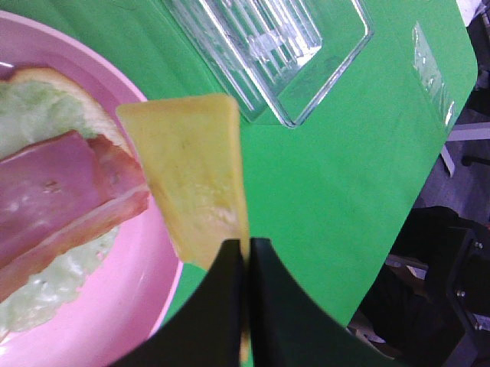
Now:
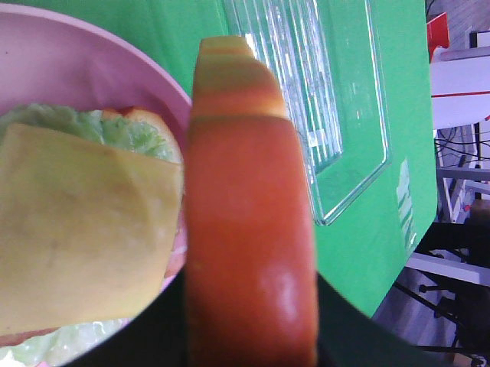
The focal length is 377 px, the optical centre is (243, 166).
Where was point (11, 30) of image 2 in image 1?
out of view
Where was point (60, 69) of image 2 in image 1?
out of view
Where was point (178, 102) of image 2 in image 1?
[63, 46]
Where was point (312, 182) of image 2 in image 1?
[267, 84]
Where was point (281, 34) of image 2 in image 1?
out of view
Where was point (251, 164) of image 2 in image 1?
out of view
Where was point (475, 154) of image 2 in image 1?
out of view
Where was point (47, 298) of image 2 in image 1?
out of view
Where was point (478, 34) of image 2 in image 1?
out of view
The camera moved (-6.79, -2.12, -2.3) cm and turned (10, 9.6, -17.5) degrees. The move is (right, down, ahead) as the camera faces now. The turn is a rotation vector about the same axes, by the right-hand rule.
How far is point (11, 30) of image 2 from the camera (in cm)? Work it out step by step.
Match in image 1: out of view, so can't triangulate
Estimated depth ≈ 15.9 cm
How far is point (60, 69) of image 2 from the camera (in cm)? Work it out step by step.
Match in image 1: out of view, so can't triangulate
Estimated depth ≈ 18.4 cm
